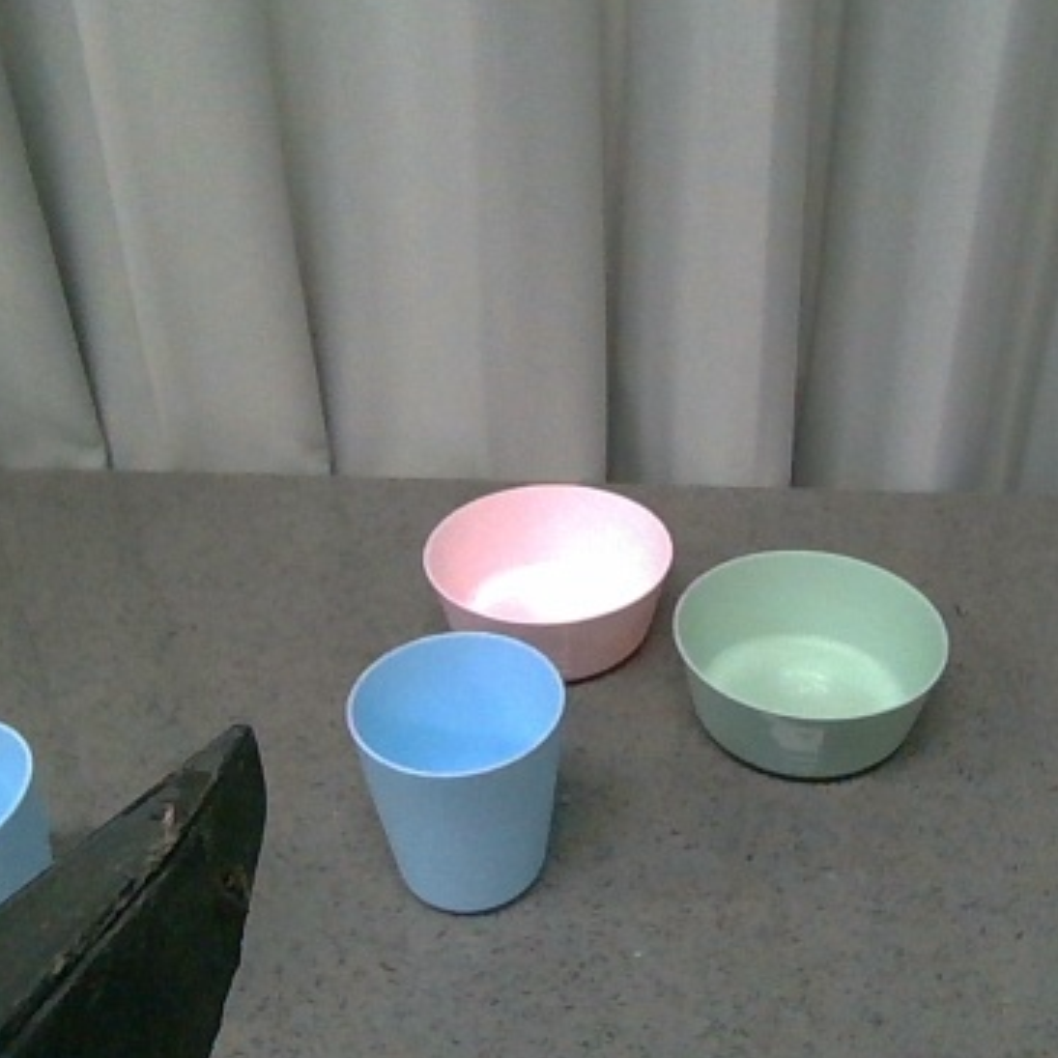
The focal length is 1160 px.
Operator: The green bowl at <813, 650>: how wide (centimetres)? Tell me briefly.
Robot: I'd put it at 11.3 centimeters.
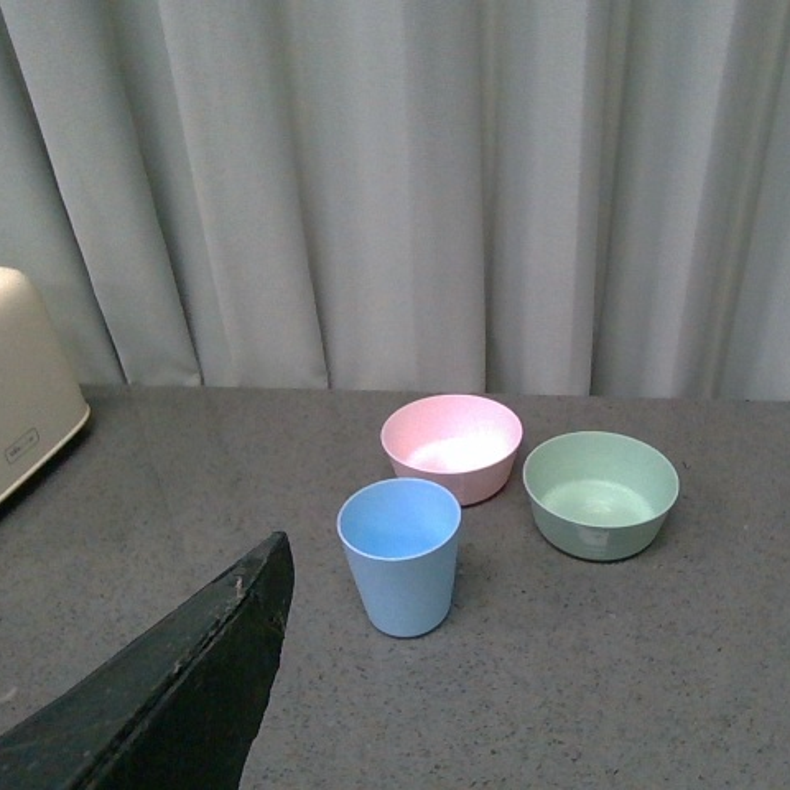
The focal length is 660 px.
Operator: The blue cup: how wide (centimetres)? Tell me briefly.
Robot: I'd put it at 6.6 centimeters.
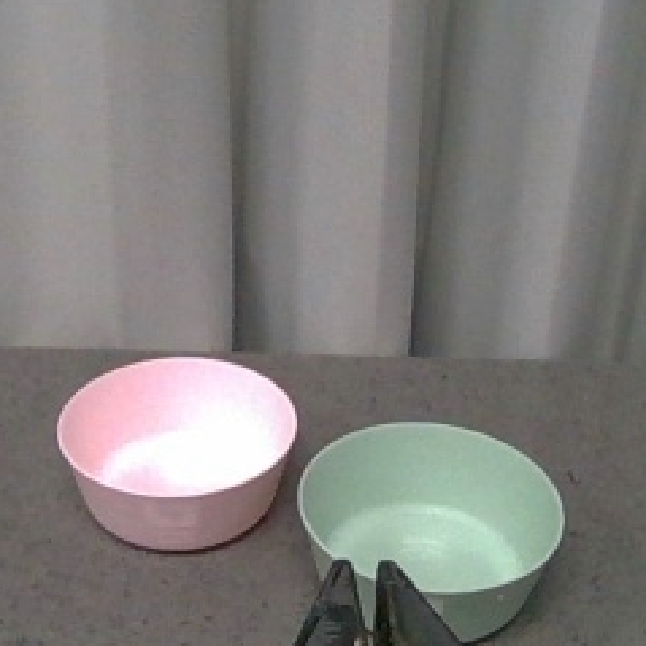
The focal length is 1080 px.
Operator: The pink bowl at <177, 444>: how wide (centimetres)? Tell me briefly.
Robot: I'd put it at 11.2 centimeters.
